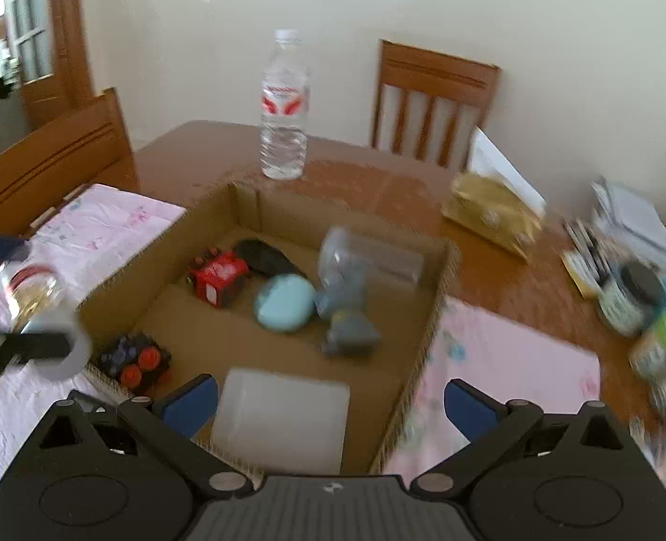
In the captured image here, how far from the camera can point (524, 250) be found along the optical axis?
401mm

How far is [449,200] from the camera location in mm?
440

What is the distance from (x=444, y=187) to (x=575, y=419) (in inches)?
19.57

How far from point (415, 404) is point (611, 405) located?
0.227 meters

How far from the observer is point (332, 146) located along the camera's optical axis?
596mm

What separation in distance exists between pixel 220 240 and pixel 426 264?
22.0 cm

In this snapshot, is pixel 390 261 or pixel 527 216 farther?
pixel 527 216

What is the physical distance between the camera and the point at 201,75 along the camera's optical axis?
4.235 feet

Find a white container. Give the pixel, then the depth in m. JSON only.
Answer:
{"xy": [281, 421], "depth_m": 0.199}

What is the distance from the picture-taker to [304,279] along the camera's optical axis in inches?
12.43

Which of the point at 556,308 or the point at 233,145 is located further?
the point at 233,145

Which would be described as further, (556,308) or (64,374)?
(556,308)

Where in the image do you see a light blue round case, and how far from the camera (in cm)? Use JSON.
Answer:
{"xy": [283, 308], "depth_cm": 29.0}

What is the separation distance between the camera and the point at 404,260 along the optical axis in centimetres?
30.5

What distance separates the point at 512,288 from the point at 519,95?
894 millimetres

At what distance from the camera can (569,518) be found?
0.119ft

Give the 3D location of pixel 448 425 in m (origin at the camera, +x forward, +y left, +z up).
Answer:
(0.255, -0.094, -0.124)

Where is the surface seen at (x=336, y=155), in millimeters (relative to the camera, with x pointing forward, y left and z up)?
(568, -6, 192)

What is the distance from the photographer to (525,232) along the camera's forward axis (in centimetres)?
39.0
